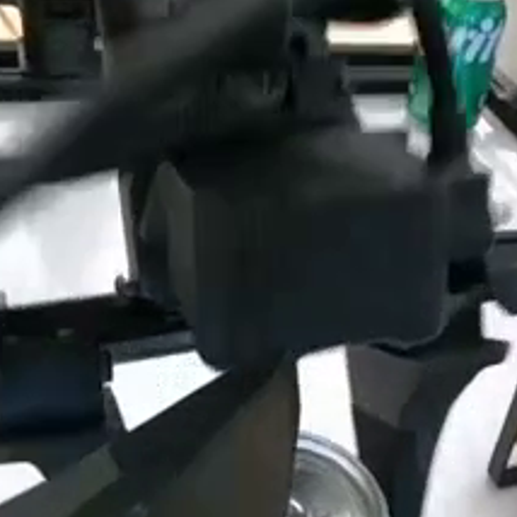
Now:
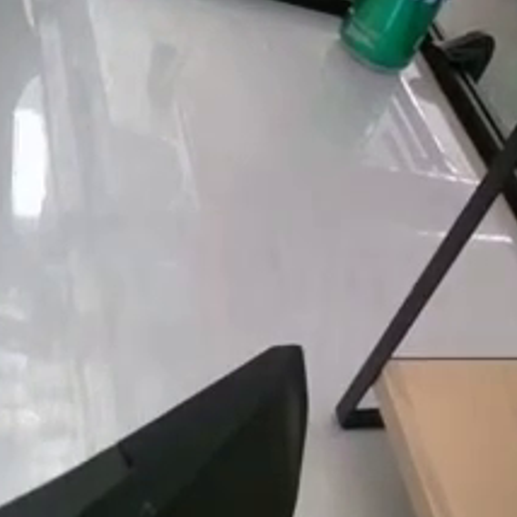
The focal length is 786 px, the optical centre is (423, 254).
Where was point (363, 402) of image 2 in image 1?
[512, 459]
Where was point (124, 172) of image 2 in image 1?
hidden
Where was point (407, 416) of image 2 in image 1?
out of view
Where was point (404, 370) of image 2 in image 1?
out of view
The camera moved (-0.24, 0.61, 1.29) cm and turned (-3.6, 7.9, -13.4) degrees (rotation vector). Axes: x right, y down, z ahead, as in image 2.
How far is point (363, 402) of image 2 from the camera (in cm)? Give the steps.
In image 1: (512, 459)
Lens distortion: small
Without the rotation = (512, 459) rotated by (3.6, -7.9, 13.4) degrees = (360, 409)
Disparity in y = 409 - 402 = 7 px, too small to triangulate
Depth by eye ≈ 39.6 cm
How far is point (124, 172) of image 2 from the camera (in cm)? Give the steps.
In image 1: hidden, so can't triangulate
Depth by eye ≈ 43.3 cm
